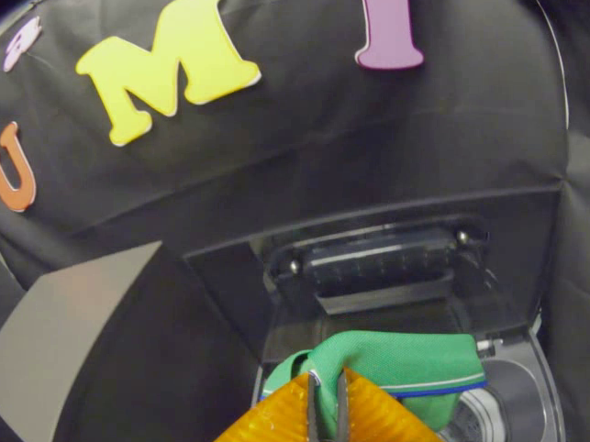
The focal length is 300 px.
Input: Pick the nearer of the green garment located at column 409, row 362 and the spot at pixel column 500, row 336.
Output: The green garment located at column 409, row 362
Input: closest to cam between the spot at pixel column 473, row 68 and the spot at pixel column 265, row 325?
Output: The spot at pixel column 265, row 325
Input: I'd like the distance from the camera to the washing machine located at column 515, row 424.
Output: 19.2 centimetres
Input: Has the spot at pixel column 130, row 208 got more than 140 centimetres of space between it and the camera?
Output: No
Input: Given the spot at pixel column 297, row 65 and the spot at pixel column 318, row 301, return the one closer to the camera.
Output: The spot at pixel column 318, row 301
